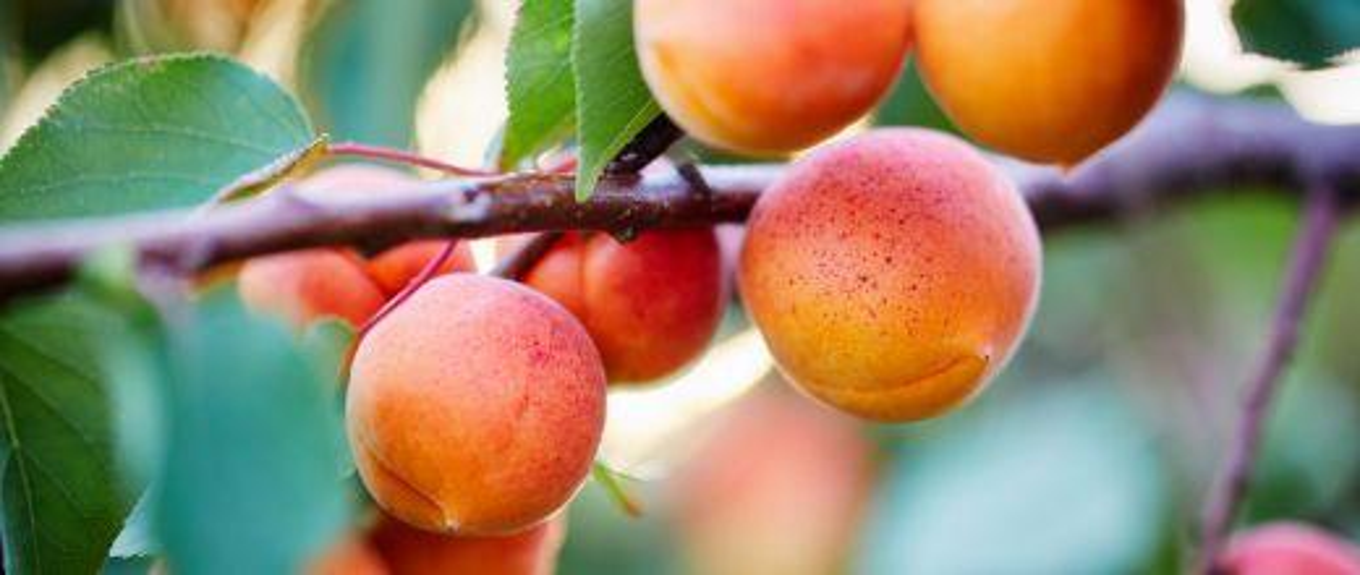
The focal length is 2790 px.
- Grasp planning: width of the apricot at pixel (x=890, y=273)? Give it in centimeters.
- About 4.5 centimeters.
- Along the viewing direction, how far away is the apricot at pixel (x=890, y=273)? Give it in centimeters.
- About 41.6 centimeters.
